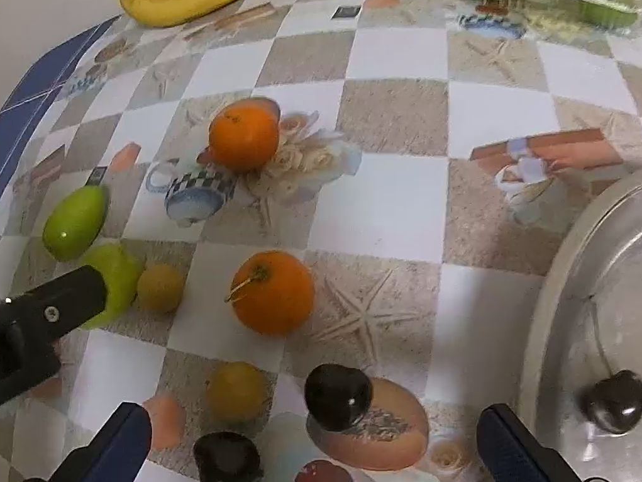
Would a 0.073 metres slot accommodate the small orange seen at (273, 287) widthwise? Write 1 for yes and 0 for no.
1
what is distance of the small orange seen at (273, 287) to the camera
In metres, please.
0.15 metres.
